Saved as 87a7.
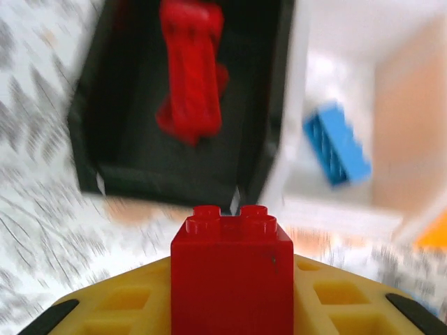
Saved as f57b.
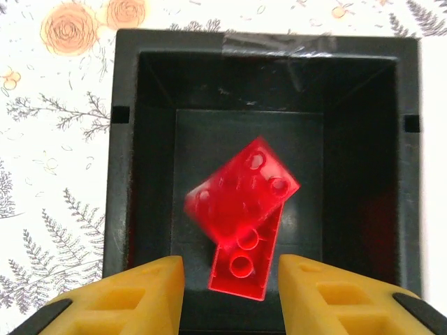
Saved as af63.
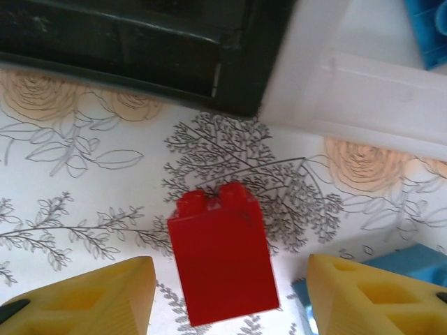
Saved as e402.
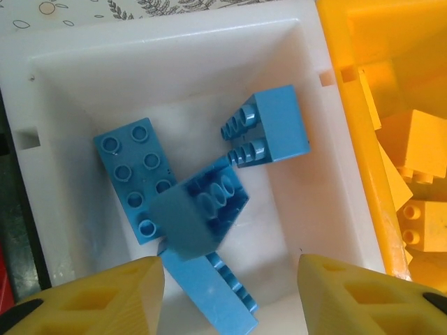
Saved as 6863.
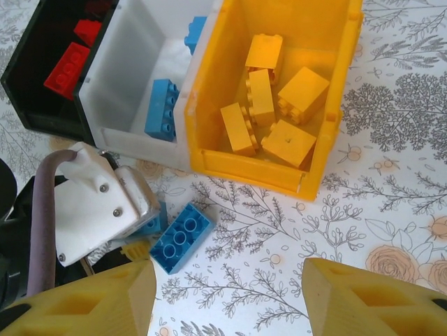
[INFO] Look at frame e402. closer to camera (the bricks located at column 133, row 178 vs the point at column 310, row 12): The point at column 310, row 12
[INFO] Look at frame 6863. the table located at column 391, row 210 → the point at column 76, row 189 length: 26 cm
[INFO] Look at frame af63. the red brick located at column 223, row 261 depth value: 9 cm
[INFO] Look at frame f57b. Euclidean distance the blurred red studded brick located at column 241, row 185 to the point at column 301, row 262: 6 cm
